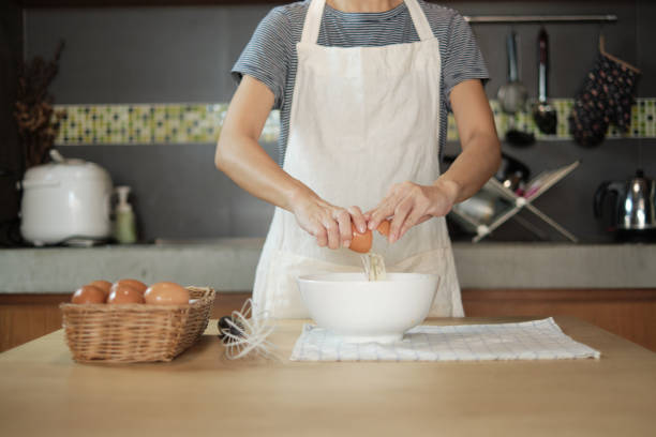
Am I right that the hanging oven mitt at (604, 100) is closer to the camera than the wicker basket at (135, 329), or not? Answer yes or no.
Answer: No
From where the camera sits, does the white ceramic bowl at (369, 303) lie nearer than the hanging utensil at (513, 98)? Answer yes or no.
Answer: Yes
What is the Euclidean distance between the white ceramic bowl at (369, 303) and the hanging utensil at (513, 98)? (in feet)
Answer: 4.9 ft
Tell me how far into the scene the white cloth napkin at (448, 345) sits, measured from the camera. (in feet)
Answer: 4.9 ft
Need depth of point (36, 57) from the camera. (in feet)
Answer: 9.4 ft
Tell me the distance from the viewpoint to point (51, 279). (in feet)
Answer: 8.1 ft
Say which is nearer to the lens: point (354, 35) or point (511, 141).
Answer: Point (354, 35)
Between the hanging oven mitt at (604, 100) and the white cloth napkin at (448, 345), how far is it? (in feet)
Answer: 4.9 ft
